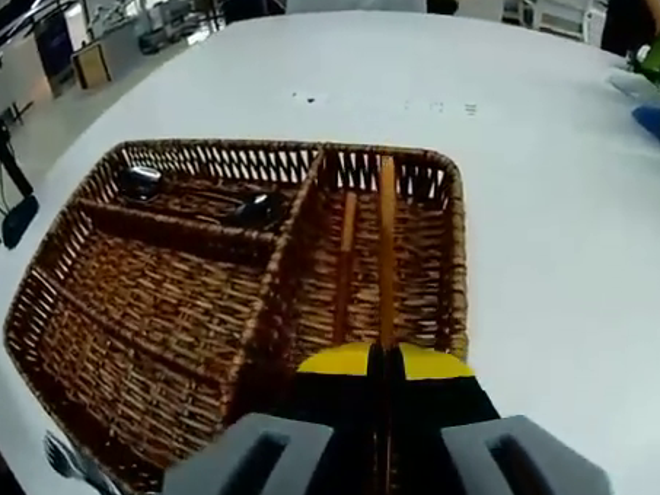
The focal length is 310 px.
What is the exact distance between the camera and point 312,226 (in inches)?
8.07

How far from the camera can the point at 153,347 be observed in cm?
14.3

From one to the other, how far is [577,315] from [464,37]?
64.8 cm

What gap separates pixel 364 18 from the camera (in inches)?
25.67

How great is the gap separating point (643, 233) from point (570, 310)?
0.146m

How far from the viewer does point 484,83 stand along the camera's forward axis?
14.71 inches

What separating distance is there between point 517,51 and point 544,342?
0.627m

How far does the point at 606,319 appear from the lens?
0.155 meters

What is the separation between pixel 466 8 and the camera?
5.655 ft

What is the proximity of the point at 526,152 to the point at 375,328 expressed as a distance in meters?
0.256

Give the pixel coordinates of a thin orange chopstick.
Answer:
[386,229]

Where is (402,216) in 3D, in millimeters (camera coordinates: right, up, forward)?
(54, 23, 223)

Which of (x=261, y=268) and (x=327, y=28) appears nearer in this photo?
(x=261, y=268)

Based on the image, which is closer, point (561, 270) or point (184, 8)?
point (561, 270)

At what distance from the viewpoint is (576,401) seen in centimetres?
13.2

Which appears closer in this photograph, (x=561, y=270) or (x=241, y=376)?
(x=241, y=376)

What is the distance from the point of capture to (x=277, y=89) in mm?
409

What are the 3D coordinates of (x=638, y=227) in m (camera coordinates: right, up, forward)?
(0.301, 0.008, 0.189)
